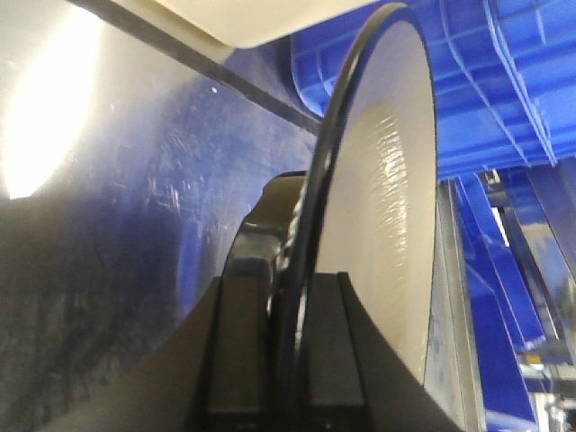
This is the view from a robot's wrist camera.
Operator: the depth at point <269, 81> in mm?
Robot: 370 millimetres
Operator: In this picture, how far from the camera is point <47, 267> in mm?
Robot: 196 millimetres
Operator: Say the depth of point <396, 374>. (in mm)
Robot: 76 millimetres
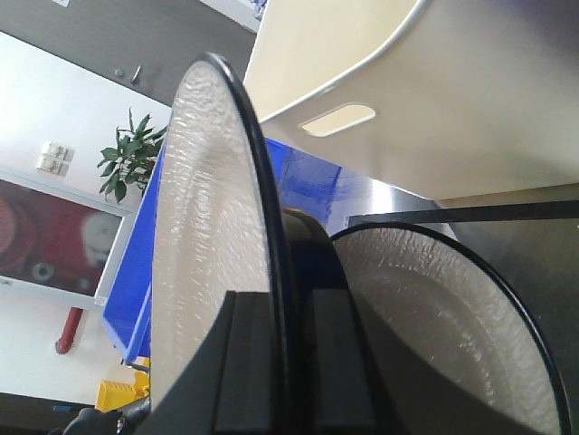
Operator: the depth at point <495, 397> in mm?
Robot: 237 millimetres
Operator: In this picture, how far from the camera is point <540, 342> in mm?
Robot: 218 millimetres
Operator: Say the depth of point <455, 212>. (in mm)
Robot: 480 millimetres
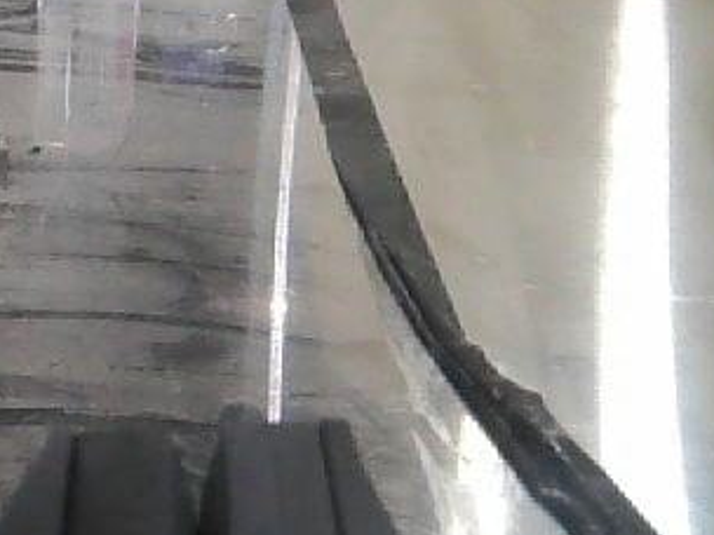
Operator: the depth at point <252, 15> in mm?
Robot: 355 millimetres
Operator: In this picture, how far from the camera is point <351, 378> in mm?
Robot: 215 millimetres
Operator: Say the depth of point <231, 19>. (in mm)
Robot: 349 millimetres
